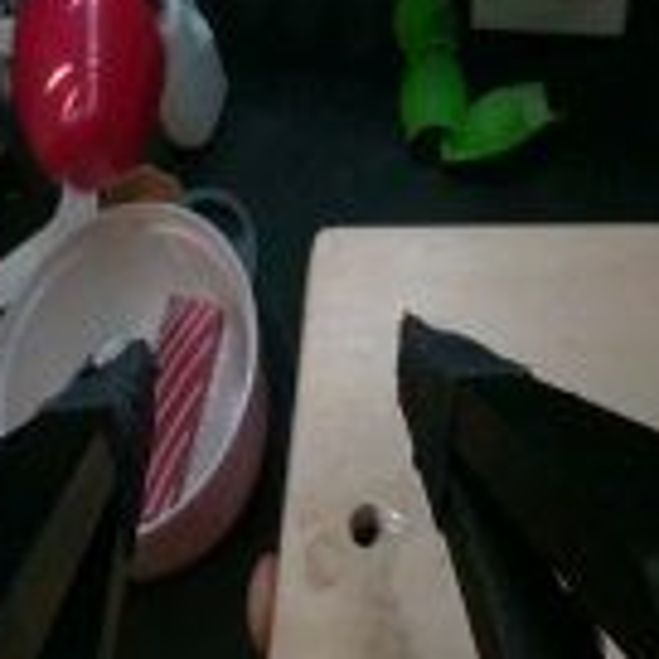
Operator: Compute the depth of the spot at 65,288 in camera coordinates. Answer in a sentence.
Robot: It's about 330 millimetres away.
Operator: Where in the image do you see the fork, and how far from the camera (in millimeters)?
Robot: I can't see the fork here.
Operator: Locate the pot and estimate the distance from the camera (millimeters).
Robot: 55,327, 331 millimetres
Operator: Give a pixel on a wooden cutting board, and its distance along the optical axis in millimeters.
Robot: 646,336, 217 millimetres
